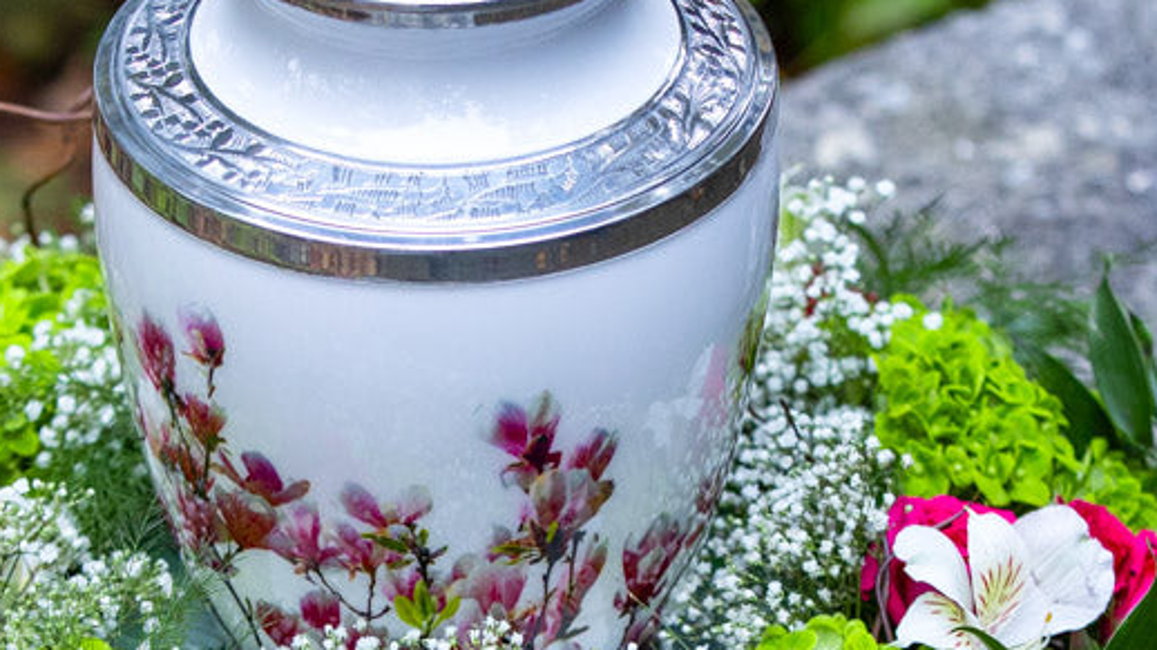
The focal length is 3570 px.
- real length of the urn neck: 4 in.
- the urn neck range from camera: 33 in.
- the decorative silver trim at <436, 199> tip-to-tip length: 6 in.
